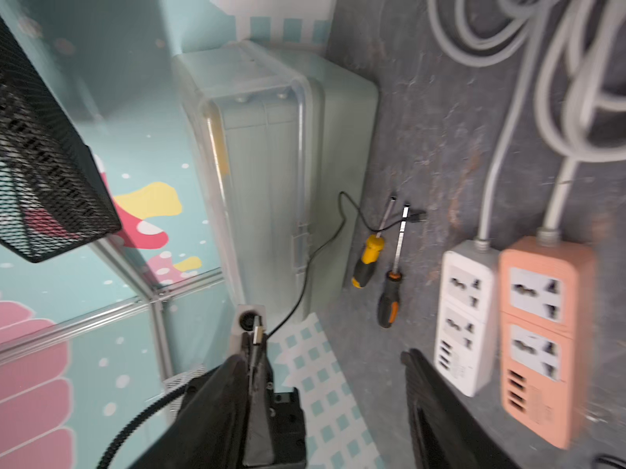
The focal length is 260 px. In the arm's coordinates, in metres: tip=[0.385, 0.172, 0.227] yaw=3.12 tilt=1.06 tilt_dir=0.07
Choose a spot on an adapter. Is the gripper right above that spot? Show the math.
Adapter: pixel (546, 277)
Spot straight below the gripper: (592, 223)
Error right in the picture ≈ -0.001 m
Error up in the picture ≈ -0.035 m
Picture right, in the arm's axes = (cos(yaw), sin(yaw)) = (cos(3.12), sin(3.12)) = (-1.000, 0.022)
Picture up, in the arm's axes = (-sin(yaw), cos(yaw)) = (-0.022, -1.000)
Move = error right × picture right + error up × picture up = -0.001 × (-1.000, 0.022) + (-0.035) × (-0.022, -1.000) = (0.002, 0.035) m
Goal = tip + move = (0.385, 0.172) + (0.002, 0.035) = (0.387, 0.207) m
Length of the move = √(0.002² + 0.035²) = 0.035 m
Lined up (within 0.02 m)? 0.035 ≥ 0.02, so no
